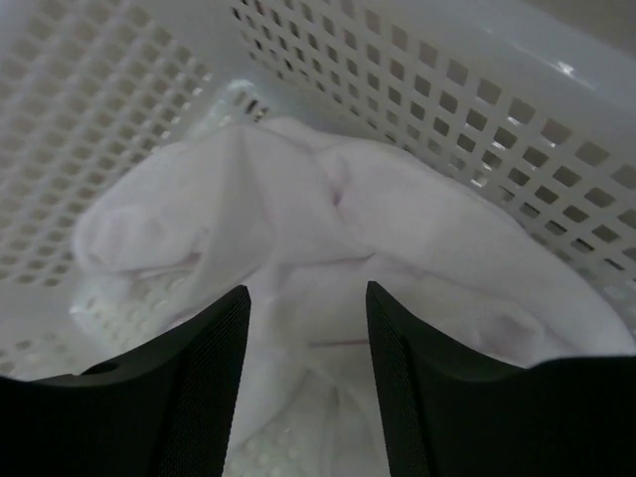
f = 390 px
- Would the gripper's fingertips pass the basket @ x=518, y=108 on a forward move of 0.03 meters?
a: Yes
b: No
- a
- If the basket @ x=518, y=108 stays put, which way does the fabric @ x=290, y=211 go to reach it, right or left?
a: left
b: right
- b
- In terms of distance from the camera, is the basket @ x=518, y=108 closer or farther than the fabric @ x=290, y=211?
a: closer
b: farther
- a
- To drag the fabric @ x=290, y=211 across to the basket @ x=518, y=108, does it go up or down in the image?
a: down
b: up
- b
